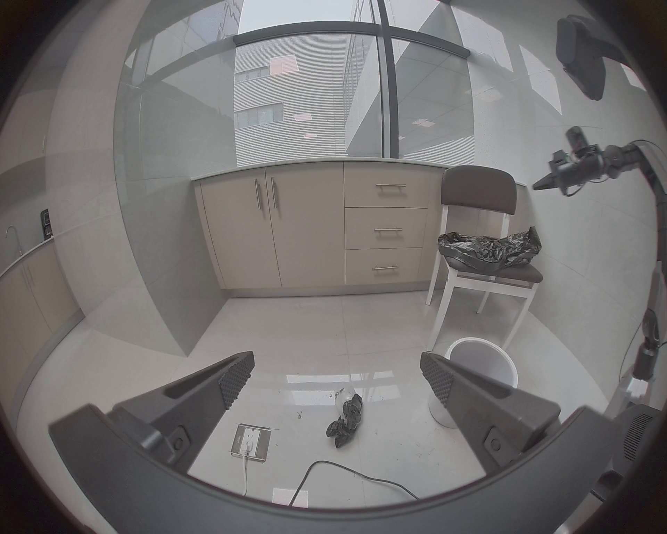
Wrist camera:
What's the distance from my viewpoint to point (249,302)?
(a) 57.9 cm (b) 108.6 cm (c) 203.6 cm

b

In terms of distance from the camera, by what margin does point (365,301) exceed point (184,228)?
(a) 65.5 cm (b) 116.6 cm (c) 36.8 cm

c

I'm trying to tell which is farther from the camera, point (374,351) or point (199,374).
(a) point (199,374) (b) point (374,351)

b

What distance is there between point (182,366) and point (296,108)?
(a) 314.4 cm (b) 172.1 cm (c) 94.3 cm

b

